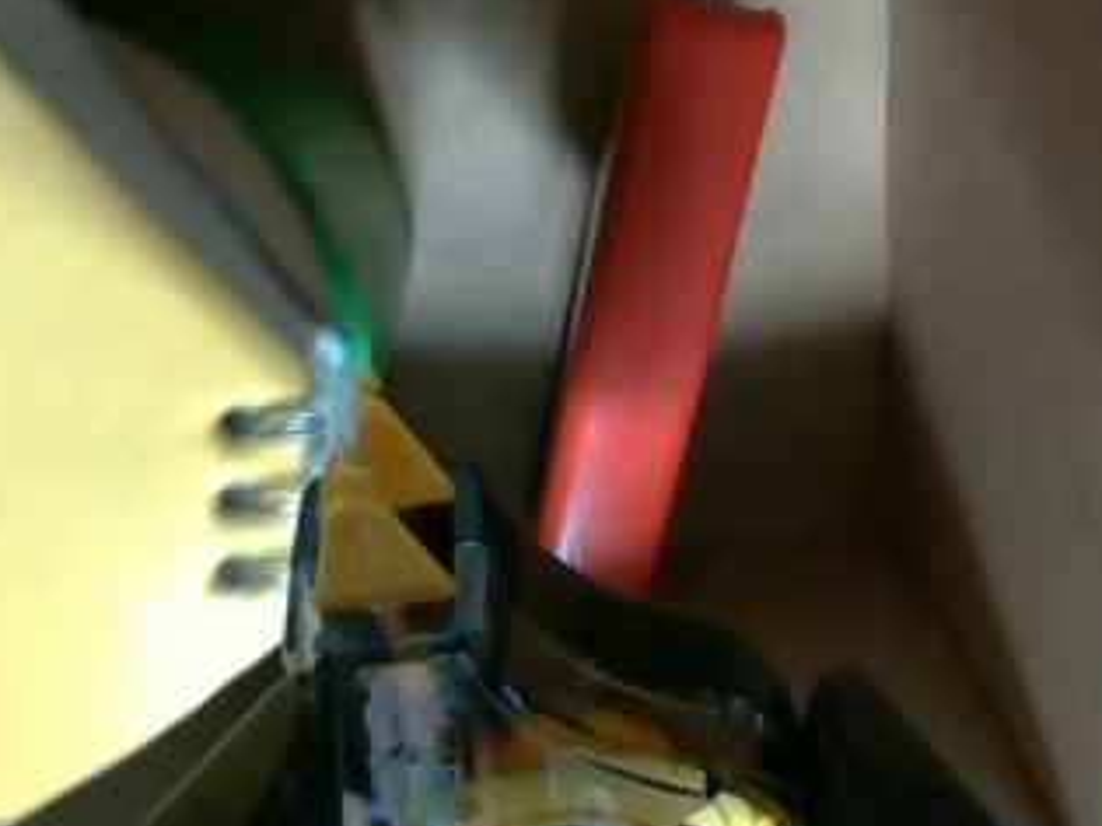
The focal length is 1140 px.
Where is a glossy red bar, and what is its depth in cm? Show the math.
Pixel: (704, 71)
Edges: (590, 277), (720, 307)
Span in pixels = √((720 − 590)² + (307 − 277)²) = 133 px
True span ≈ 2.0 cm
Distance from the camera = focal length × true span / span in pixels = 1140 × 2.0 / 133 = 17.1 cm
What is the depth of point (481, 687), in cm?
7.8
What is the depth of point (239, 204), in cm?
12.5
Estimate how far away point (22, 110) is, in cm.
10.4
